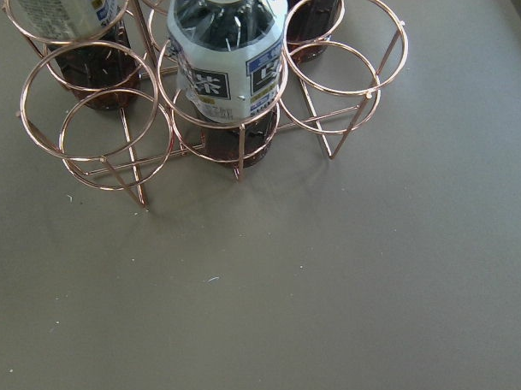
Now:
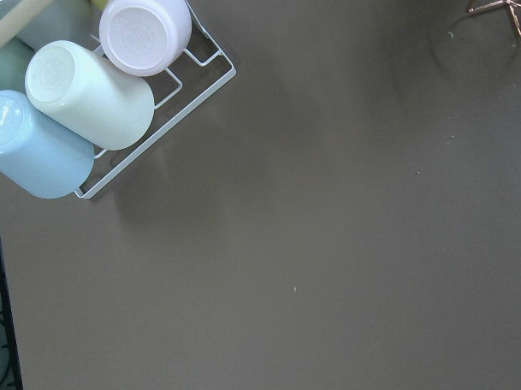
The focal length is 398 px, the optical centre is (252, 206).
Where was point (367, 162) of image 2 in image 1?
out of view
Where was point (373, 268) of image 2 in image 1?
out of view
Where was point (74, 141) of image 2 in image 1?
out of view
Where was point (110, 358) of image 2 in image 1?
out of view
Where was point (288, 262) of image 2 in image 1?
out of view
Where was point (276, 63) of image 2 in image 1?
out of view
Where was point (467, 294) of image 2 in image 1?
out of view
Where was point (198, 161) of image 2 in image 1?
out of view
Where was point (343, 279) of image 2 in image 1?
out of view
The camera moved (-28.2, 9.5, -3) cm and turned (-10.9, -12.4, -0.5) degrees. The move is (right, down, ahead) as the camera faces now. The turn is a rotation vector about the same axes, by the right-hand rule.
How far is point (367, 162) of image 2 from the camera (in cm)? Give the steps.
Same point in image 1: out of view, so can't triangulate
Depth by eye ~ 41.0 cm
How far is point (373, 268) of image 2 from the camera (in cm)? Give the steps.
Same point in image 1: out of view, so can't triangulate
Depth by eye ~ 40.1 cm
